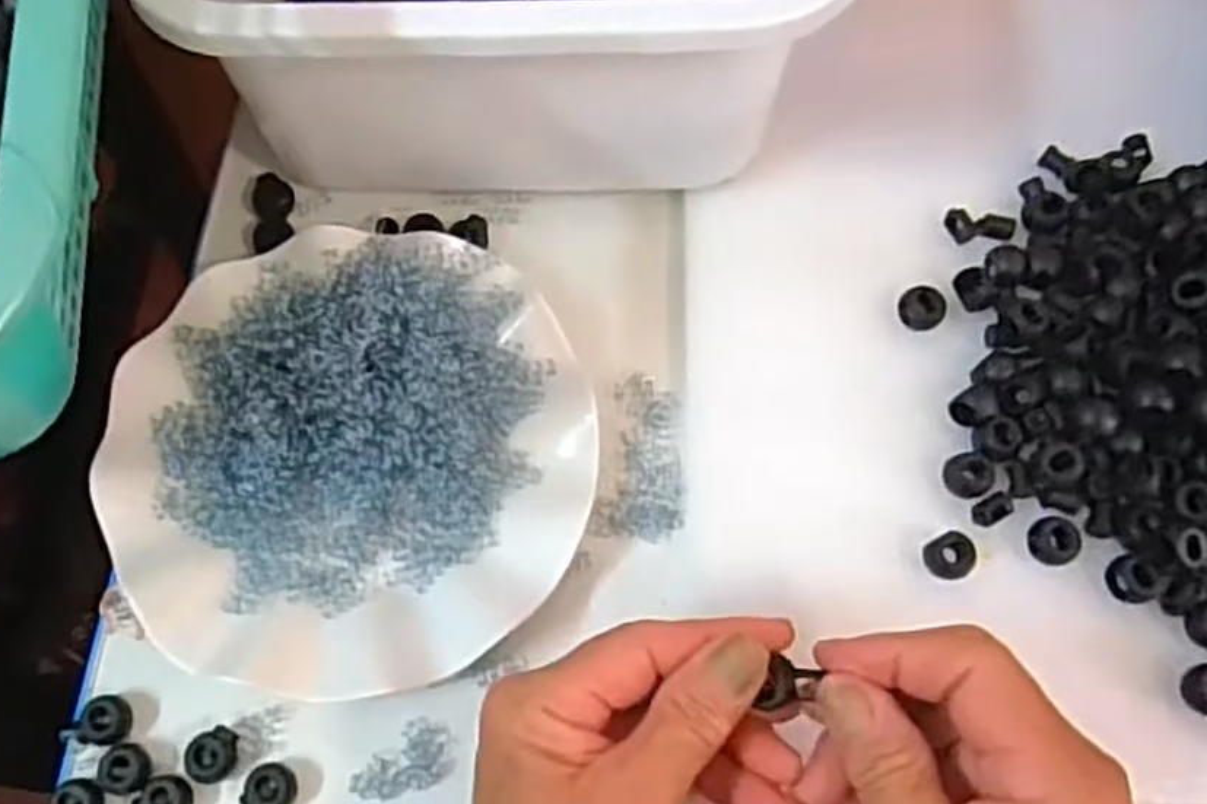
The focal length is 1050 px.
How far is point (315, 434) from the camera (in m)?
0.380
